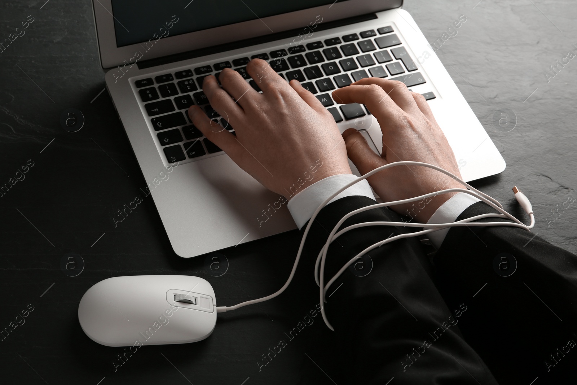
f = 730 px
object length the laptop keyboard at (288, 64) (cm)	25.7
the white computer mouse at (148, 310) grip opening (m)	0.052
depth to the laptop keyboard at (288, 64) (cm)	70.4
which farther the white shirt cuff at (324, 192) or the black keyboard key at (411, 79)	black keyboard key
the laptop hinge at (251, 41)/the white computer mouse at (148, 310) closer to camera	white computer mouse
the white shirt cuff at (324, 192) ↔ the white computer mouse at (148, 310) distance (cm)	16.9
